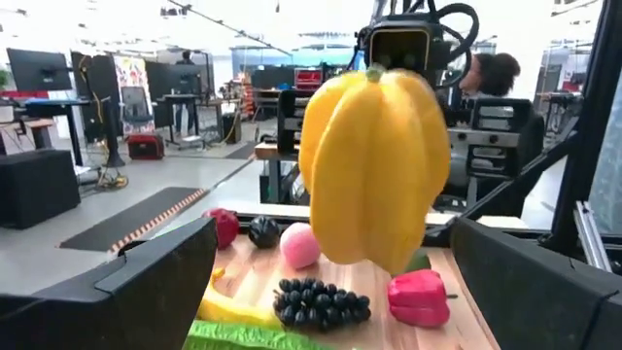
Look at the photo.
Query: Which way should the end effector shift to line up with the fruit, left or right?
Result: I'd say right.
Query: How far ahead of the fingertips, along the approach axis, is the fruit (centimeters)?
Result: 1.7cm forward.
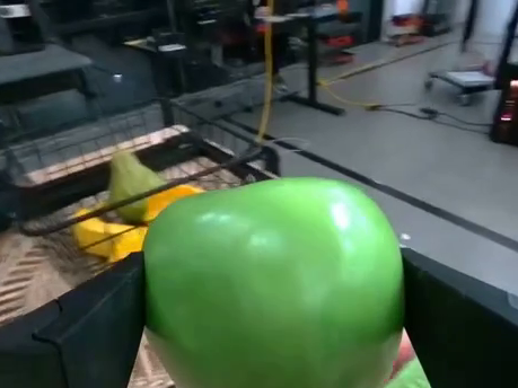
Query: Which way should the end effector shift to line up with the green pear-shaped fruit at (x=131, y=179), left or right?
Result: I'd say left.
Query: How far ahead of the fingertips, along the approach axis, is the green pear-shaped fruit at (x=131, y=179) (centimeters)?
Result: 33.5cm forward.
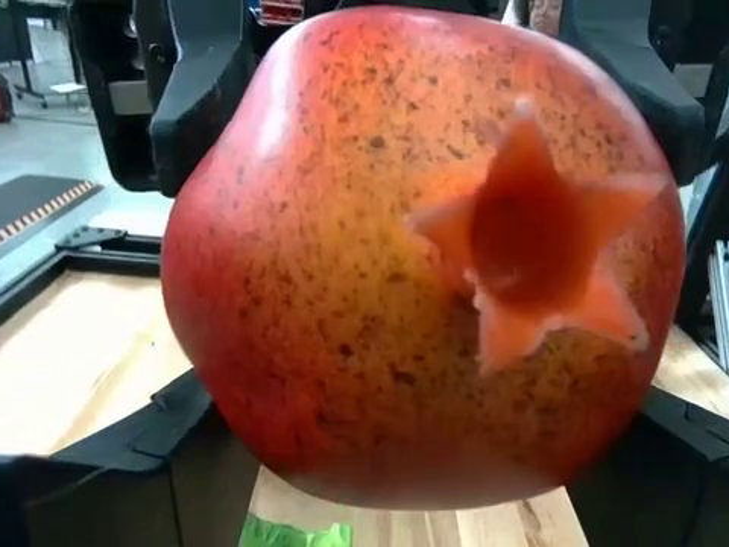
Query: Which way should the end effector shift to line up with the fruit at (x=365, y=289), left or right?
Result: I'd say left.
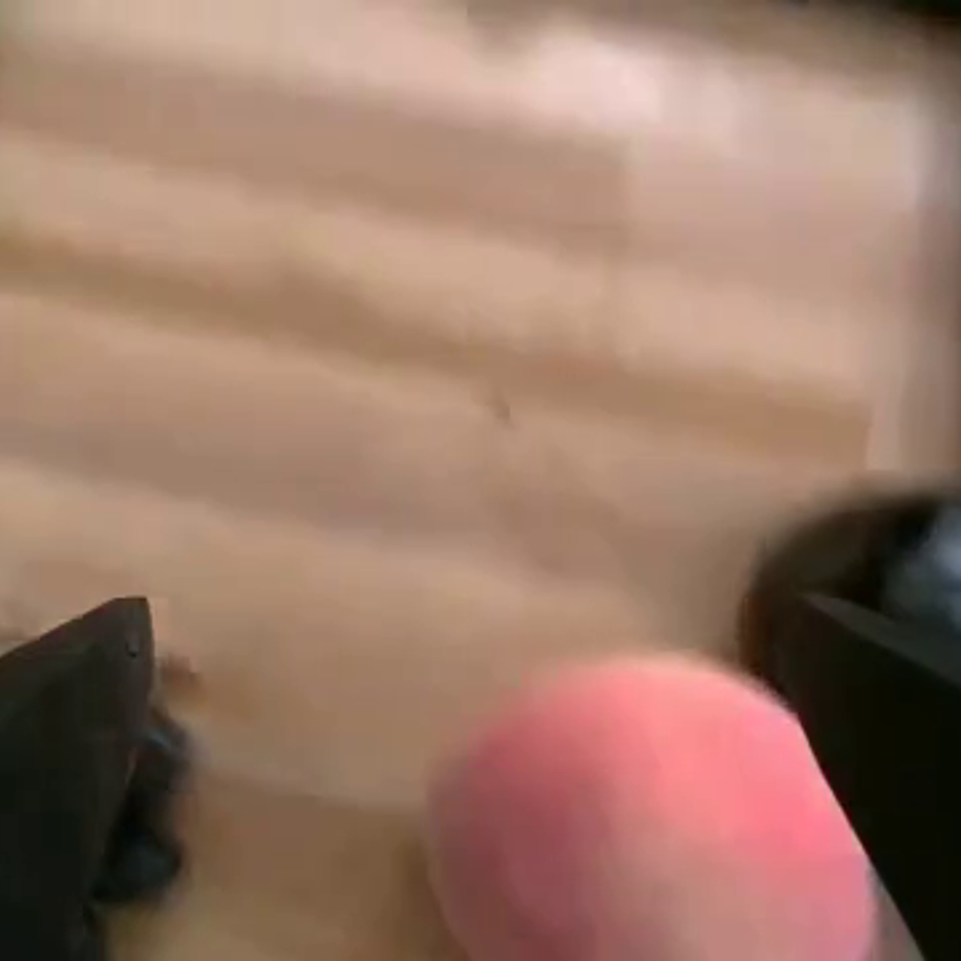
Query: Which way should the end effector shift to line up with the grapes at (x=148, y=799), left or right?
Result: I'd say left.
